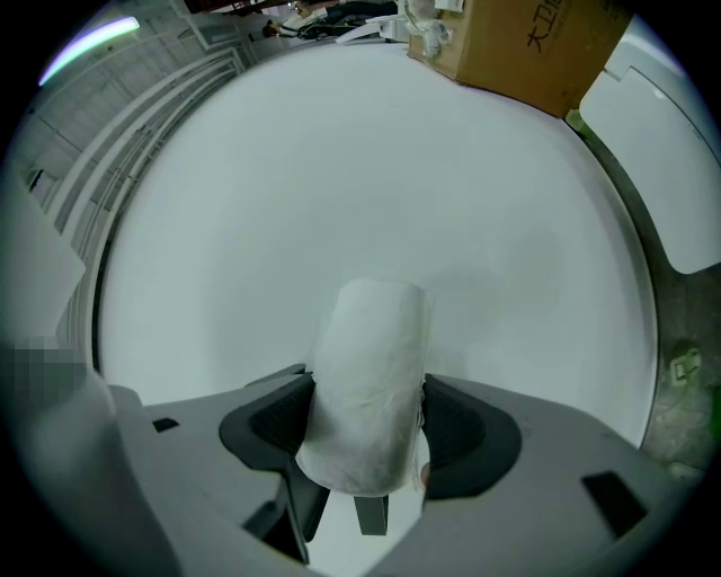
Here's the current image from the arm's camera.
how much farther point <365, 228> is than the toilet paper roll at <372, 360>: 0.119 m
measured depth of point <297, 256>: 0.213 m
nearest to cam (point <332, 437>|point <223, 282>): point <332, 437>
